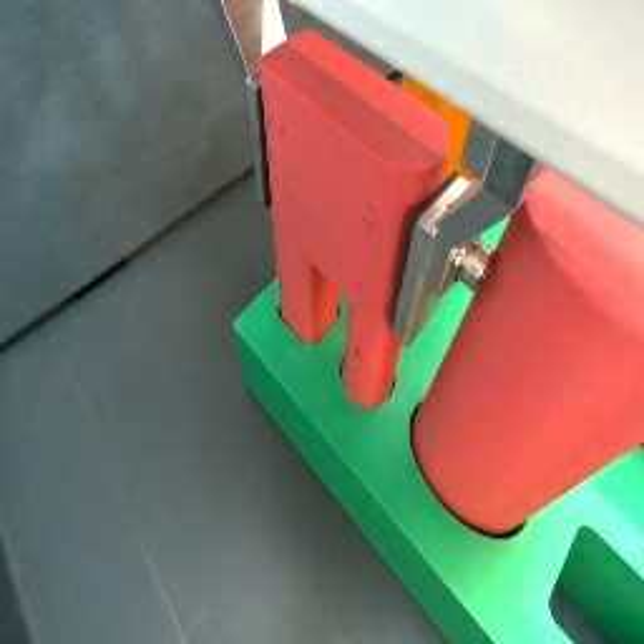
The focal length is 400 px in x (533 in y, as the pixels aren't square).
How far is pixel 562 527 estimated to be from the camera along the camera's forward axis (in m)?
0.160

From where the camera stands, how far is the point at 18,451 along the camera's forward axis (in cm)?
22.2

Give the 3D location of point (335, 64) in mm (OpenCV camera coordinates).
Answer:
(7, -67, 134)

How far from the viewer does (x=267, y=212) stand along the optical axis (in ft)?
0.998

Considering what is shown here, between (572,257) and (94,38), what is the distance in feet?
0.958

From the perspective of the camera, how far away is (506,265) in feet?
0.322

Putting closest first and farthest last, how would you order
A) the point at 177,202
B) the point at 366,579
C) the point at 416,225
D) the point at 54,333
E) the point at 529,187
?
the point at 529,187 < the point at 416,225 < the point at 366,579 < the point at 54,333 < the point at 177,202

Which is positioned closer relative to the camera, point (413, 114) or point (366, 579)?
point (413, 114)

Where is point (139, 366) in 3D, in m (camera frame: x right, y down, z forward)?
(-0.110, 0.019, 0.247)

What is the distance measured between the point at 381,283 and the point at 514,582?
0.102 m

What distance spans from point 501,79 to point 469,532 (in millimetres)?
137

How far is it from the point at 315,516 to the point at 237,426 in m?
0.060

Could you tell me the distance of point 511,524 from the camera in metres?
0.153

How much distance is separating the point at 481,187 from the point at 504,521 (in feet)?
0.336

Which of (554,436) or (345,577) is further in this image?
(345,577)

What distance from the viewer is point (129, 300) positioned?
268 millimetres

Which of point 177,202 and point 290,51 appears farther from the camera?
point 177,202

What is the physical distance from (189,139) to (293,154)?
177 millimetres

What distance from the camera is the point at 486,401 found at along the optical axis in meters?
0.115

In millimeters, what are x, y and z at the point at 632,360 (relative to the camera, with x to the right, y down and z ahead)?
(64, 6, 79)

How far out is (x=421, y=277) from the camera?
0.410 ft

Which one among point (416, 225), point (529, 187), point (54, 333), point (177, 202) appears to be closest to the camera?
point (529, 187)

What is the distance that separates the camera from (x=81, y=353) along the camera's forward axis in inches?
9.83
